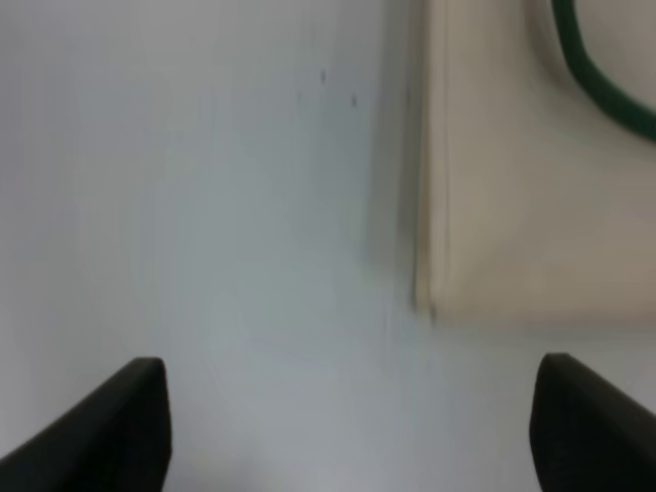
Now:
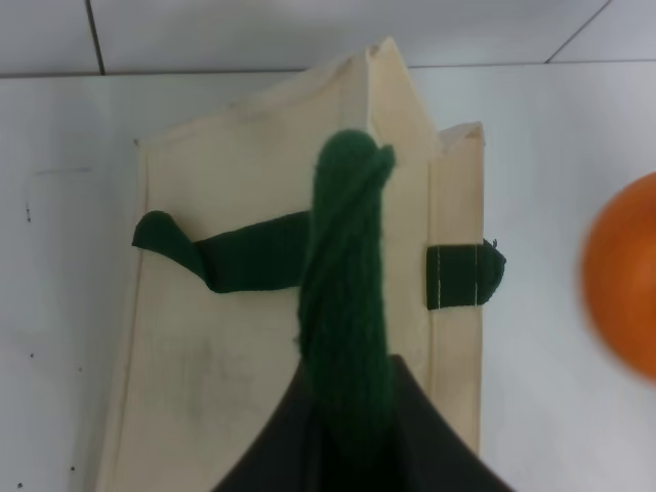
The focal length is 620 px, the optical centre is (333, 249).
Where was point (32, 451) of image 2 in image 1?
[381, 62]
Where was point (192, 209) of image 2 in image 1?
out of view
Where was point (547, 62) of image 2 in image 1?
out of view
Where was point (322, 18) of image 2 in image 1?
out of view
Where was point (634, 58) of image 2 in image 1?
out of view
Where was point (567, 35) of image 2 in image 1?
out of view
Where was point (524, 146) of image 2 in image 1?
out of view
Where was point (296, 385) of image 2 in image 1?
on the gripper
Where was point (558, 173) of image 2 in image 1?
out of view
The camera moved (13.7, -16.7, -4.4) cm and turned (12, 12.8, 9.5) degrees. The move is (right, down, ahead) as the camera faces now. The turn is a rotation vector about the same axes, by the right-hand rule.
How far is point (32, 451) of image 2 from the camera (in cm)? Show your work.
Match in image 1: (381, 62)
Lens distortion: small
Corrected for the turn = (381, 62) rotated by (-12, -12.8, -9.5) degrees = (222, 202)
Parallax in y = 202 - 451 = -249 px
Pixels from centre = 202 - 249 = -47 px
Depth = (focal length * move down - pixels from centre * move ahead) / parallax = (620 * (-16.7) - (-47) * (-4.4)) / (-249) = (-10354 - 206.8) / (-249) = -10560.8 / (-249) = 42.4 cm
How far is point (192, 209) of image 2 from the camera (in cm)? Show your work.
Match in image 1: out of view, so can't triangulate
Depth by eye ≈ 44.5 cm
